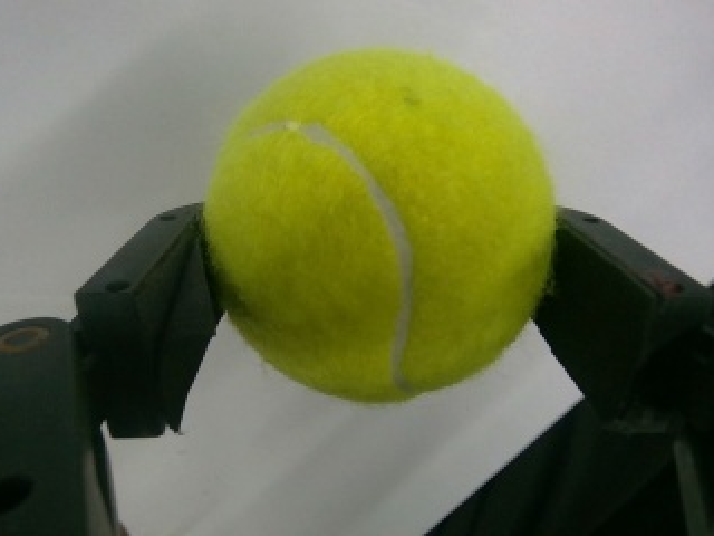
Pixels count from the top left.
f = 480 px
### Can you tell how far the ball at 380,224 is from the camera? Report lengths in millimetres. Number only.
79

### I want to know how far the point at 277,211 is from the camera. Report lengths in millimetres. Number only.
84

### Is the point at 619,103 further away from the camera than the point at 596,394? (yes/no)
Yes.

